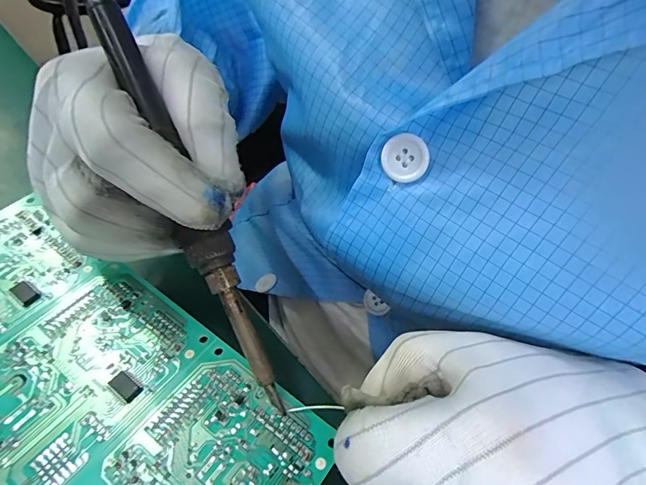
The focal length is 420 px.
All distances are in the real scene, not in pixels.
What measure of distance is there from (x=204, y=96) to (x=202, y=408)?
5.18 inches

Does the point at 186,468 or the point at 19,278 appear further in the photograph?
the point at 19,278

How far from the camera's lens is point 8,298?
0.21 m

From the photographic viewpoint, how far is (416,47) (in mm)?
179

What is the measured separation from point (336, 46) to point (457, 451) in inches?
6.49

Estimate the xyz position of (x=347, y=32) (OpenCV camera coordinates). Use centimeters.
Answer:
(1.2, -9.5, 18.6)

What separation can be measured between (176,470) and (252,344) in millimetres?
54

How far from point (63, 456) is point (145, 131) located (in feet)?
0.42

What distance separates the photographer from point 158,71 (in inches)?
7.00

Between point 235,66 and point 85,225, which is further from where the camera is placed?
point 235,66

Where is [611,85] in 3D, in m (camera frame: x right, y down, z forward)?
(0.089, -0.048, 0.123)

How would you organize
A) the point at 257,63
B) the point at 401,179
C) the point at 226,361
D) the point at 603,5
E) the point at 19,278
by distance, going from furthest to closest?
the point at 257,63 → the point at 19,278 → the point at 226,361 → the point at 401,179 → the point at 603,5

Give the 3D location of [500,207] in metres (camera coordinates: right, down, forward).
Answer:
(0.065, -0.013, 0.147)

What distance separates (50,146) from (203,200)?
0.06m

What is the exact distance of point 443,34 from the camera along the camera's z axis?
16.2 cm

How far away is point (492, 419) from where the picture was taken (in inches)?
4.71

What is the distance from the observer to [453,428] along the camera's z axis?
120 mm

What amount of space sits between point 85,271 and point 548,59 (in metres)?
0.23

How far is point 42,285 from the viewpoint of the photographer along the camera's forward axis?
0.710ft

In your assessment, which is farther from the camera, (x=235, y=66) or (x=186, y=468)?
(x=235, y=66)

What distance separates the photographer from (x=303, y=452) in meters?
0.17

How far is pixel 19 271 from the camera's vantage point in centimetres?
22.0

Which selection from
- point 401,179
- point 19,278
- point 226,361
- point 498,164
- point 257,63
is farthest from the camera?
point 257,63
